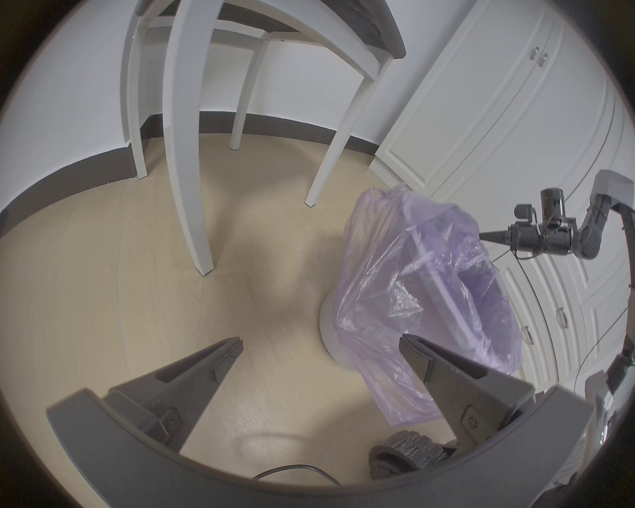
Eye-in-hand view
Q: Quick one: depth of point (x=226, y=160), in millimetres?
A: 469
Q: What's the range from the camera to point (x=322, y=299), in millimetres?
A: 334
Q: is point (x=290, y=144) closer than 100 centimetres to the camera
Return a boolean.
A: True
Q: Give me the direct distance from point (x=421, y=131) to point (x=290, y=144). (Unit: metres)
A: 0.625
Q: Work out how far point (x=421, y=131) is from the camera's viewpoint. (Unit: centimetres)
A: 61.3
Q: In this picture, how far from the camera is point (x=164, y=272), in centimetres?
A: 23.5
